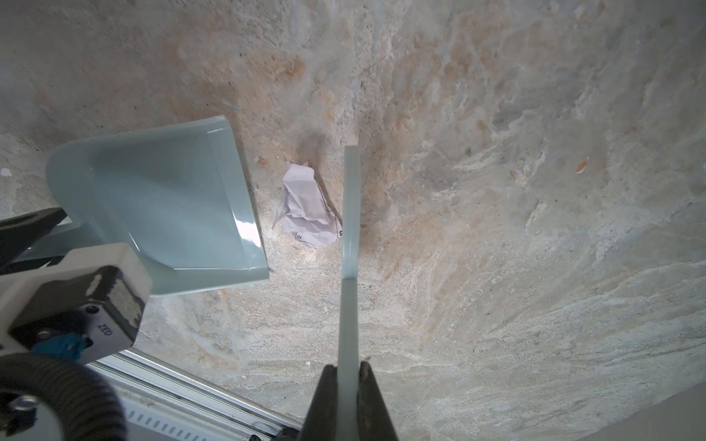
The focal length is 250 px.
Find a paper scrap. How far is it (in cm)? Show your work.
Location: (307, 216)
Endpoints: (283, 176), (318, 245)
Size in pixels = √((318 − 283)² + (245 − 176)²) = 77 px
True size ≈ 6.1 cm
Distance from the camera = focal length × true size / size in pixels = 250 × 6.1 / 77 = 19.8 cm
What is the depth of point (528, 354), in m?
0.28
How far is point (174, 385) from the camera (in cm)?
30.2
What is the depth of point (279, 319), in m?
0.26
